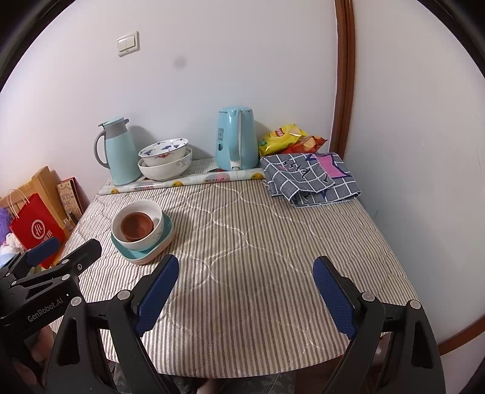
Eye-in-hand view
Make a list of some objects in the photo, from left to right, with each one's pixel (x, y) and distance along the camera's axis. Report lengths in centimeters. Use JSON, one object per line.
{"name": "light blue thermos jug", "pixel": [121, 153], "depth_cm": 52.2}
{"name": "brown bowl", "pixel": [135, 226], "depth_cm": 34.5}
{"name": "white bowl", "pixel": [151, 208], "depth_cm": 37.6}
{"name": "white bowl", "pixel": [166, 151], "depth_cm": 64.3}
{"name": "white bowl", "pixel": [171, 170], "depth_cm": 53.0}
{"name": "blue electric kettle", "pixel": [236, 149], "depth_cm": 50.1}
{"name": "yellow chip bag", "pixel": [277, 140], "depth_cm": 61.0}
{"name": "folded checkered cloth", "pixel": [304, 180], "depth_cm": 50.5}
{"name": "red snack bag", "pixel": [307, 144], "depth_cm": 55.7}

